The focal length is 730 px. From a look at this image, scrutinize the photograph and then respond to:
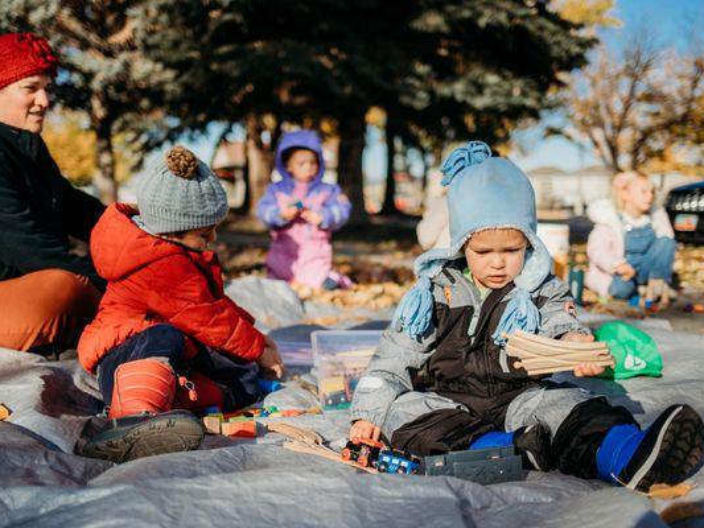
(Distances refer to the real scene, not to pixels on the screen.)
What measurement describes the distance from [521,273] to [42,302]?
2094mm

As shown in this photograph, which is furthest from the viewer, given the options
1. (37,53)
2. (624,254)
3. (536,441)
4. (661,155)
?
(661,155)

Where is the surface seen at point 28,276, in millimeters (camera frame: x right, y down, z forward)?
(-1475, 57, 3316)

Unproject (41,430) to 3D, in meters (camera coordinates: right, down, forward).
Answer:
(-0.99, 0.54, 2.33)

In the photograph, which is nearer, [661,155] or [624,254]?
[624,254]

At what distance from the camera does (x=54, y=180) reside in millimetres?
3710

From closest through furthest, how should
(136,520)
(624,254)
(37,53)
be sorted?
(136,520) → (37,53) → (624,254)

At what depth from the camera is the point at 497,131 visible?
12873 millimetres

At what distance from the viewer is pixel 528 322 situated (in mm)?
2333

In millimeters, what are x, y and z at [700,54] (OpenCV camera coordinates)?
(13227, -7941, 27567)

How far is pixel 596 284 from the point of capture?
19.9ft

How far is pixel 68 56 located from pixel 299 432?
274 inches

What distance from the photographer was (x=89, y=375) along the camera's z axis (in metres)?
3.00

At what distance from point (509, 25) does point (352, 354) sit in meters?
9.39

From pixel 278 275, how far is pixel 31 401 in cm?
377

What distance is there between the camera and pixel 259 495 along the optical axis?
1.71 meters

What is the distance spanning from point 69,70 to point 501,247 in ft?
23.6

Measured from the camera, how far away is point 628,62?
2933 centimetres

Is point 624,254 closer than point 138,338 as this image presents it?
No

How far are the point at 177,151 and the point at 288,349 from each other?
1.57 m

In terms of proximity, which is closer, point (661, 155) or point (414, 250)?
point (414, 250)

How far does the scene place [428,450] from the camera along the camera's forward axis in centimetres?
217

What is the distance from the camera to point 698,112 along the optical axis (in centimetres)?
2693
